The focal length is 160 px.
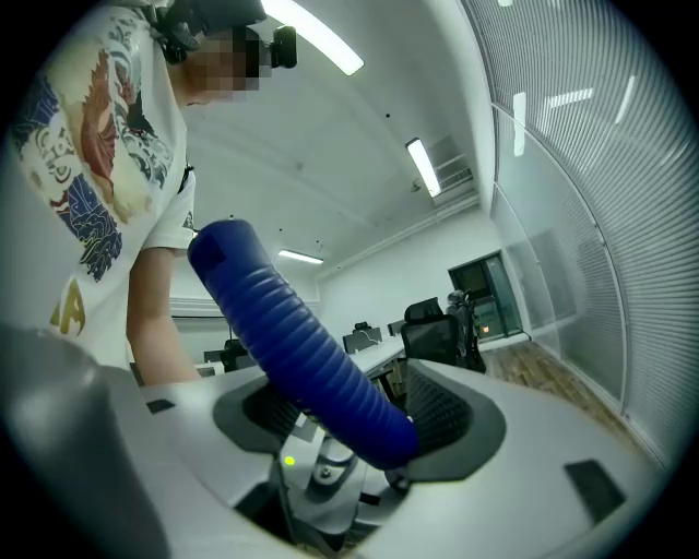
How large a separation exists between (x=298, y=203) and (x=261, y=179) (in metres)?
0.86

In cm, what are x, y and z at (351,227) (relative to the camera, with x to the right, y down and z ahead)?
(-5.8, -137.0, 406.6)

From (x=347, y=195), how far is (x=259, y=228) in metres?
2.08

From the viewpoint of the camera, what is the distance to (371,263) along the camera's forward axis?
4.45 meters

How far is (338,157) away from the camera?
2.35 meters

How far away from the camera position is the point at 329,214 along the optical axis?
349.8 cm

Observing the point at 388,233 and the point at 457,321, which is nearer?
the point at 457,321

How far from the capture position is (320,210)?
3336mm

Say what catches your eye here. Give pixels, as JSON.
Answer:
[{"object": "ribbed handle", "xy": [312, 349]}]

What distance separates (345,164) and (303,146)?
77.7 centimetres

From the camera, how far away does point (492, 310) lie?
2.95m

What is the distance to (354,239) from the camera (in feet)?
15.05

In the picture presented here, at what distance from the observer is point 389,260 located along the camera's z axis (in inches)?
163.63

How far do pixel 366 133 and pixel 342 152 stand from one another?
0.48m

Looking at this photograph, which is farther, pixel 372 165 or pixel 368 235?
pixel 368 235

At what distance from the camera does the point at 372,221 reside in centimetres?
401.4

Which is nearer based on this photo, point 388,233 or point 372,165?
point 372,165

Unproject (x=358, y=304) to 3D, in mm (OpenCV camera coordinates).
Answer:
(151, 634, 4598)
